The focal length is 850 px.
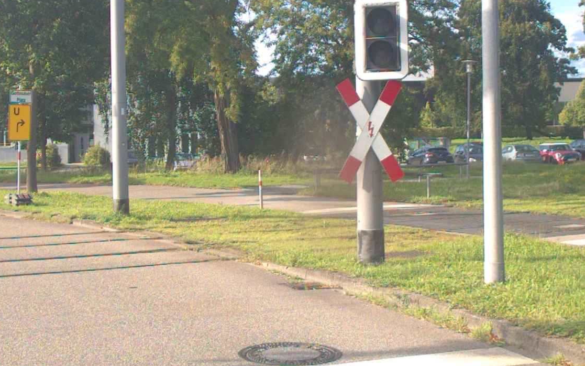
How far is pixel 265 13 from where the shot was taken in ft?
122

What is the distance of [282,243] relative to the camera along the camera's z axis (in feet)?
43.7

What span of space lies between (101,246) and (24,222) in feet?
18.6

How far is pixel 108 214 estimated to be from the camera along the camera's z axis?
18.1 m

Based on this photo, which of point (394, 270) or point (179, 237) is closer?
point (394, 270)

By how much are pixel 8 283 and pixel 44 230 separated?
22.1ft

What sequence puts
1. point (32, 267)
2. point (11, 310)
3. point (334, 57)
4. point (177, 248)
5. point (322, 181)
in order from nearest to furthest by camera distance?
1. point (11, 310)
2. point (32, 267)
3. point (177, 248)
4. point (322, 181)
5. point (334, 57)

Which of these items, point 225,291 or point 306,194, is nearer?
point 225,291

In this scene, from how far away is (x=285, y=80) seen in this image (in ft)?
123

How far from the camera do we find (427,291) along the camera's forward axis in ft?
27.6

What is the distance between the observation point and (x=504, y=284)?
886 cm

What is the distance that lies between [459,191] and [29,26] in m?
12.6

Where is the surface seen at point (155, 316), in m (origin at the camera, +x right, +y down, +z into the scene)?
(-1.28, 1.19, 7.90)

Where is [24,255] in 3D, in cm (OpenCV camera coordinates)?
(-398, 102, 1240)

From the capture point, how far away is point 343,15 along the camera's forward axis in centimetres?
3442

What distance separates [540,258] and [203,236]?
5.61 metres

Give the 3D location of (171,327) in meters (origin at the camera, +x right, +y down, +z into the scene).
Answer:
(-1.06, 1.20, 7.36)

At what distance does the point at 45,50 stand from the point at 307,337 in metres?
16.6

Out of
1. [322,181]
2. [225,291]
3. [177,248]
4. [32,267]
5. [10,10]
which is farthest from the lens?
[322,181]

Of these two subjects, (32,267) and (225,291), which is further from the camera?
(32,267)

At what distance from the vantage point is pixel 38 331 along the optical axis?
23.4 ft

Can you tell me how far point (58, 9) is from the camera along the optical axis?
21095 mm

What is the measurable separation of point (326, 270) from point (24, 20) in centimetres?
1487
